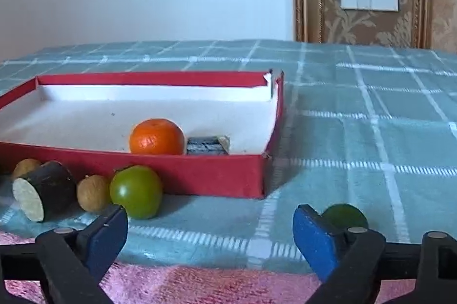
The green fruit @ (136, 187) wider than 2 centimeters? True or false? True
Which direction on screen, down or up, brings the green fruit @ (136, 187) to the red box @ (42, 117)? Up
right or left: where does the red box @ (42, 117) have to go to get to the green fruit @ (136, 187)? Right
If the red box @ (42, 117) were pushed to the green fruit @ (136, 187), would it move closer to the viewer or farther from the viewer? Closer
